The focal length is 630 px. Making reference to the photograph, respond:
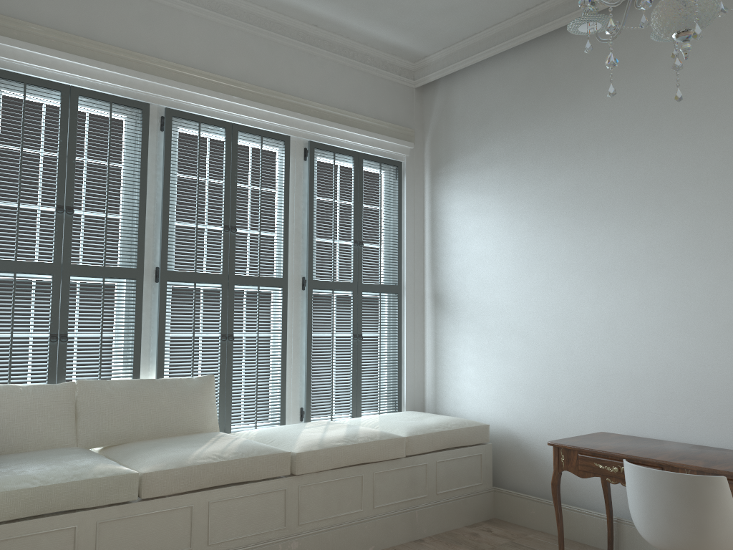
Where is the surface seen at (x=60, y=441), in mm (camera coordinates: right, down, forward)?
(-1510, 821, 3131)

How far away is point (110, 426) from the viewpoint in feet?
10.8

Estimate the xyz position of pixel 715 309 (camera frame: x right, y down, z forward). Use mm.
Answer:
(1818, 177, 3306)

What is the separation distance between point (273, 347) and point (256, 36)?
6.75 ft

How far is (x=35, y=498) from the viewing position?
2506 mm

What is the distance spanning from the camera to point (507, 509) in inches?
163

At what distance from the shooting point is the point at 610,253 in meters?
3.78

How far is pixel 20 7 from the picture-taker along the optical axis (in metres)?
3.30

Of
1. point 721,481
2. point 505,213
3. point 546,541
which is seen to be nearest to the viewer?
point 721,481

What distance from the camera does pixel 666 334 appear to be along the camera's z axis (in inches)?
138

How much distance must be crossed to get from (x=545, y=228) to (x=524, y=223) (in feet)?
0.59

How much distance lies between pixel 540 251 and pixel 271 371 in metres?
1.92

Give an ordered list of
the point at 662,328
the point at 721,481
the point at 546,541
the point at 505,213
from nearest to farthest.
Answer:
1. the point at 721,481
2. the point at 662,328
3. the point at 546,541
4. the point at 505,213

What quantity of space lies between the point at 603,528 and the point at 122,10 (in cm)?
404

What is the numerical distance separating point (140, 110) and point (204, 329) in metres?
1.34

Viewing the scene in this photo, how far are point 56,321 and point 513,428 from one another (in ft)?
9.43

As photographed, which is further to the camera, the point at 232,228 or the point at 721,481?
the point at 232,228

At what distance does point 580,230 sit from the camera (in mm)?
3949

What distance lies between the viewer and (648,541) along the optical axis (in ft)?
8.26

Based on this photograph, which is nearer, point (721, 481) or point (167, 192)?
point (721, 481)

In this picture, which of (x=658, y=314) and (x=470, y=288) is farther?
(x=470, y=288)

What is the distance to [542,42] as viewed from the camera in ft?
14.0

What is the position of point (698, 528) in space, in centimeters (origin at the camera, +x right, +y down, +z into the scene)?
(123, 94, 236)
